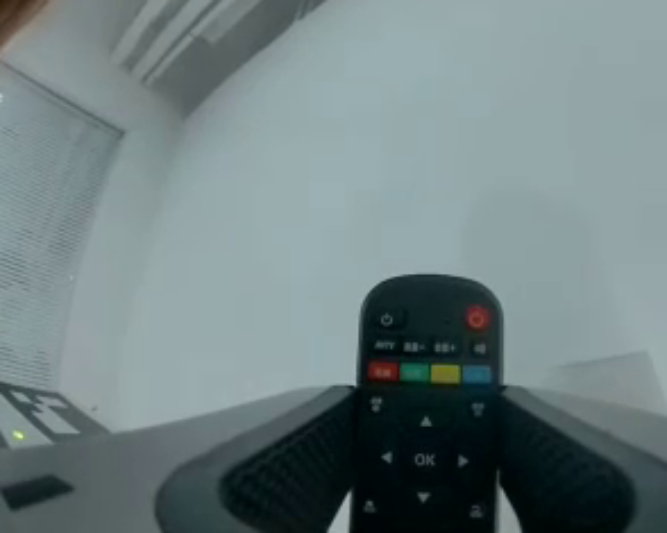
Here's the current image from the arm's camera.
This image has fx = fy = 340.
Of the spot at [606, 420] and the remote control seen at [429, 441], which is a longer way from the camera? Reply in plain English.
I'd go with the remote control seen at [429, 441].
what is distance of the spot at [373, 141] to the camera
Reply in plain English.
It's about 77.2 centimeters away.
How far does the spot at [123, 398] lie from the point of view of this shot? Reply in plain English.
About 144.7 centimeters.
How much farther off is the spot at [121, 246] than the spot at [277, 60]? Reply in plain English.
33.2 centimeters.
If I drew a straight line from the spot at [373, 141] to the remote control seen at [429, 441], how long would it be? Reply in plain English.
approx 75.6 centimeters
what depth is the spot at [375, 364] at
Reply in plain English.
I'd say 11.5 centimeters.
